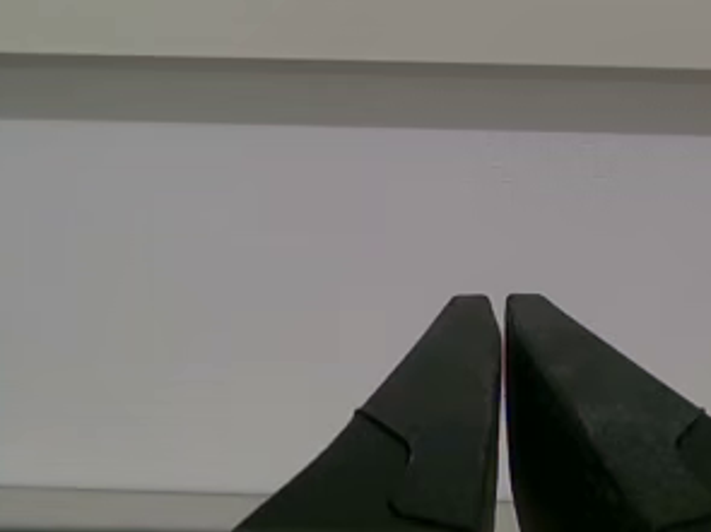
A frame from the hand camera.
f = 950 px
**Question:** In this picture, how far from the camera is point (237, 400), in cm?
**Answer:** It's about 57.3 centimeters away.

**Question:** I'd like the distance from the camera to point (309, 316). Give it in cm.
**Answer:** Point (309, 316) sits about 54.8 centimeters away.

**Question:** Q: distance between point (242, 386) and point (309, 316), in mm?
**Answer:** Close to 62 millimeters.

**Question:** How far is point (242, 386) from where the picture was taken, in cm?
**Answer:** Somewhere near 57.0 centimeters.

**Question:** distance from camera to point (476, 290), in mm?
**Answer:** The depth is 536 millimeters.

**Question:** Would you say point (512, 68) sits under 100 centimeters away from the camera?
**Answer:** yes

